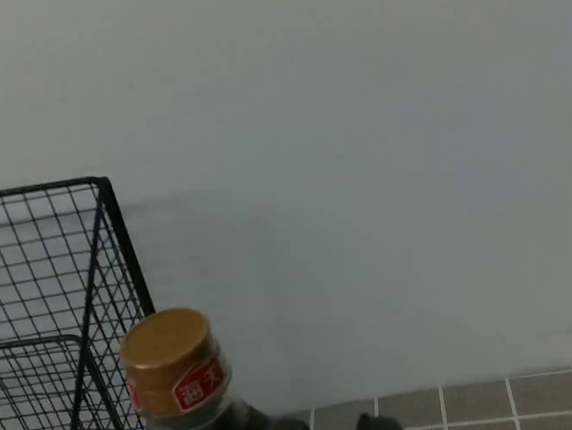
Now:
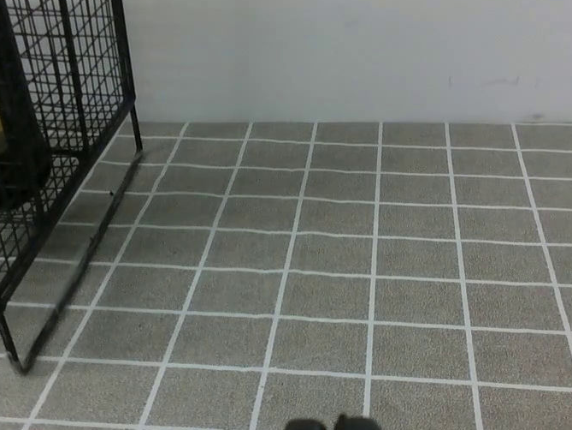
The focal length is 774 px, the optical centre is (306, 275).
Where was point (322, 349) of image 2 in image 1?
out of view
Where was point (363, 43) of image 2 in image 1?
[410, 324]
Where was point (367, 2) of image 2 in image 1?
[406, 292]
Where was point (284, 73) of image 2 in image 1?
[336, 360]
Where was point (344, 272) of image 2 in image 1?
out of view
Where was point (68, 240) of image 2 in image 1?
out of view
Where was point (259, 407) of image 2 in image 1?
out of view
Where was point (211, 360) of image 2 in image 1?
out of view
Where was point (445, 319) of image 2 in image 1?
out of view
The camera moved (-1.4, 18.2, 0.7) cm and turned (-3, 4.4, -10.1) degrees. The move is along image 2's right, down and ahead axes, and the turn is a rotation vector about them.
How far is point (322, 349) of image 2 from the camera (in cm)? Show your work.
Same point in image 1: out of view, so can't triangulate
Depth by eye ≈ 37.9 cm
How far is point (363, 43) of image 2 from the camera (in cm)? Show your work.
Same point in image 1: (410, 324)
Lens distortion: small
Corrected for the turn = (410, 324) rotated by (3, -4.4, 10.1) degrees = (344, 296)
Parallax in y = 296 − 43 = 253 px
Pixels from centre = 296 − 275 = 21 px
Depth = (focal length × move down − pixels from centre × move ahead) / parallax = (774 × 18.2 − 21 × 0.7) / 253 = (14086.8 − 14.7) / 253 = 14072.1 / 253 = 55.6 cm
